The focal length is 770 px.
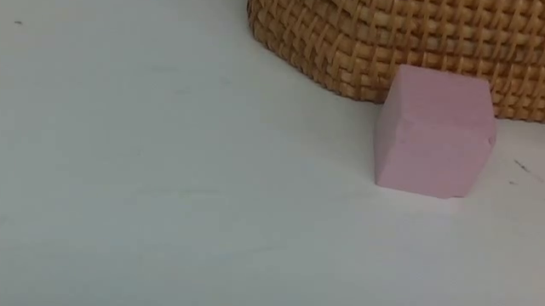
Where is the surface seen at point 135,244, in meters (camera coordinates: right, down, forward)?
(-0.049, 0.033, 0.270)

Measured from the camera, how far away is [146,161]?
0.990 feet

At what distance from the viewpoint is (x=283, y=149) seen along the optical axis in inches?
12.71

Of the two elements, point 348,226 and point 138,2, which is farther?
point 138,2

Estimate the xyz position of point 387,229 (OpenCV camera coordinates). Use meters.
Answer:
(0.044, 0.030, 0.301)

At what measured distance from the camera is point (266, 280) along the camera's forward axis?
27.0 cm

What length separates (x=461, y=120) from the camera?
291mm

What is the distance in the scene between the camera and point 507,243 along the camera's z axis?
1.011 ft

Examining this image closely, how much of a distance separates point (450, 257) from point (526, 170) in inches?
2.78

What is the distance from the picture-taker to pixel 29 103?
1.028 ft

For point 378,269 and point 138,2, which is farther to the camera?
point 138,2

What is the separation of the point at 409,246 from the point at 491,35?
92 mm

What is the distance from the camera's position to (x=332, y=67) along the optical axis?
0.339 metres

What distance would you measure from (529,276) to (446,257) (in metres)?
0.031

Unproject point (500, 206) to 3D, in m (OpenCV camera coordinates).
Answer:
(0.092, 0.022, 0.323)

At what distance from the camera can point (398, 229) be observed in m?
0.302

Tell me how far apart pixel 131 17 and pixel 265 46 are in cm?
6.6

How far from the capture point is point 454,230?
0.307m

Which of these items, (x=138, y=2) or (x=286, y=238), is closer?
(x=286, y=238)

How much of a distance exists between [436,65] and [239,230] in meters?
0.112

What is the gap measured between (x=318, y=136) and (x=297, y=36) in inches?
1.82
